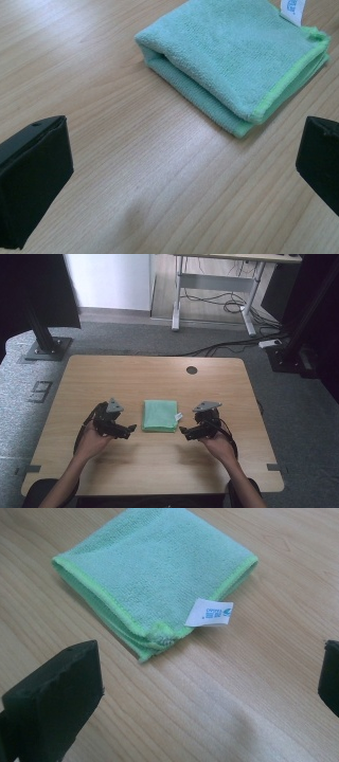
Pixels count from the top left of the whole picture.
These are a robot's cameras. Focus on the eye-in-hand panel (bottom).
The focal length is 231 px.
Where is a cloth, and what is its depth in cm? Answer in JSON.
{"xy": [150, 577], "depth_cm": 17.6}
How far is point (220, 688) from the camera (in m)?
0.159
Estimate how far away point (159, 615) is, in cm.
16.5
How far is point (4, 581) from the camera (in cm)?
19.8
